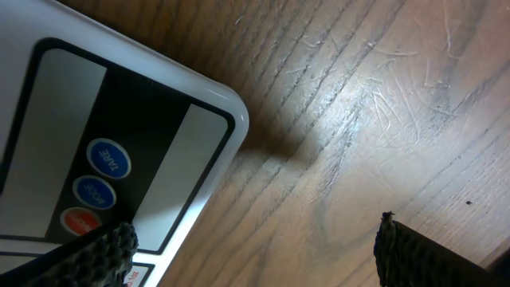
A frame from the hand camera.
the white scale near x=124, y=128 in-plane gripper correction (centimetres) ... left 3.8, up 4.3
sideways move to the red button (centimetres) ... left 5.9
Up/down to aim the gripper at the red button (camera frame) ... up
